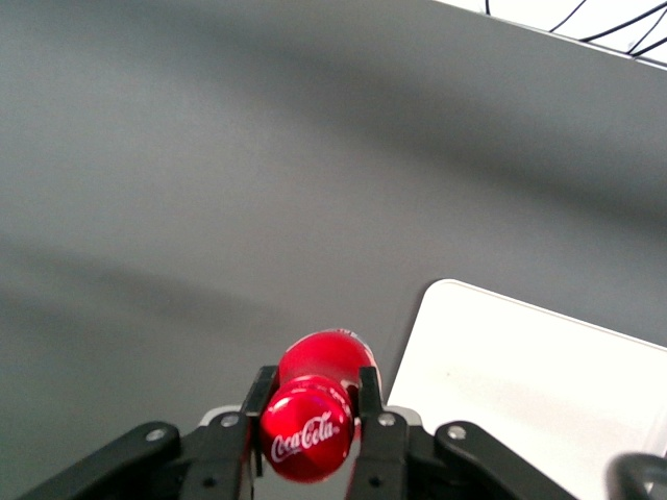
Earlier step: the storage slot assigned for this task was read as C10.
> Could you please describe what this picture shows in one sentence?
A black gripper holds a shiny red Coca-Cola item over a grey surface, next to a white, round-cornered object.
> Judging from the image, how far is the tray @ [542, 375] from the coke bottle @ [311, 421]? A rough figure will do. Tell me briefly.
~54 centimeters
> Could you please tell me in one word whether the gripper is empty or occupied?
Occupied
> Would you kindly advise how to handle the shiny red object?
Hold it gently without squeezing hard
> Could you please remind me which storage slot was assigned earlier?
Slot C10
